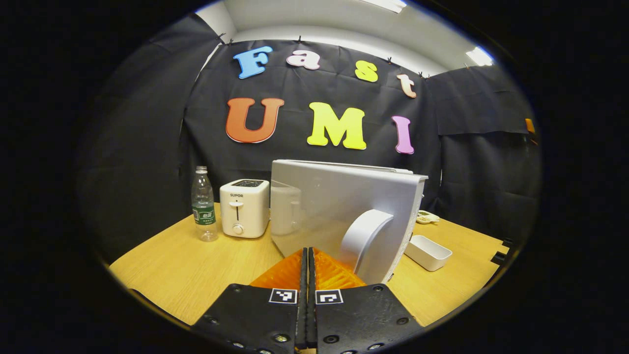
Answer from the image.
(1) I'd like the distance from the camera to point (185,186). I need it in inches. Round it.
Solution: 24in
(2) Which is nearer to the camera, would you say: the toaster at (244,208) or point (398,126)?
Solution: the toaster at (244,208)
(3) Which one is less deep in the scene, point (365,181) or point (362,153)?
Solution: point (365,181)
(4) farther from camera: point (219,93) or point (311,214)?
Solution: point (219,93)
(5) Depth of point (418,160) from the viewer? I need it in inches. Round it.
Solution: 33in
